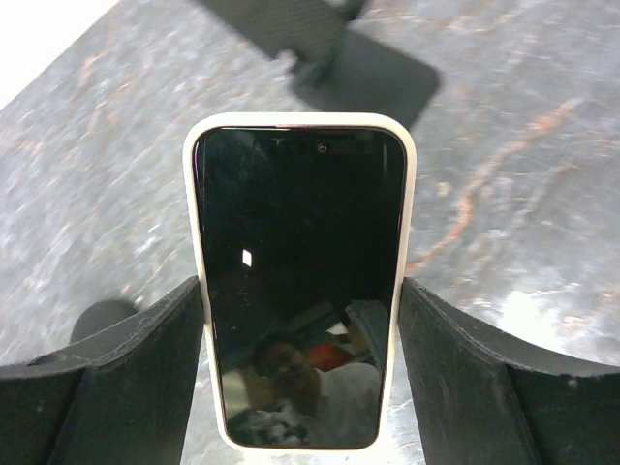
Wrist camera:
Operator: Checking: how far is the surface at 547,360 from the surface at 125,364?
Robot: 8.4 centimetres
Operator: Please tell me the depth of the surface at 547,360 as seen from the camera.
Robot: 7.0 centimetres
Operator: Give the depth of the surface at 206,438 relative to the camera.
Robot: 34.1 centimetres
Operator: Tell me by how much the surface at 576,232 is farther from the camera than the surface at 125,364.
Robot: 16.0 centimetres
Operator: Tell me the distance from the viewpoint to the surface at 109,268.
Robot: 41.3 centimetres
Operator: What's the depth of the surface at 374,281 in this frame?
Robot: 13.5 centimetres
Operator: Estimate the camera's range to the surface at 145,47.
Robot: 42.3 centimetres
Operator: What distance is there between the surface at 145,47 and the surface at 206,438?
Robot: 41.3 centimetres
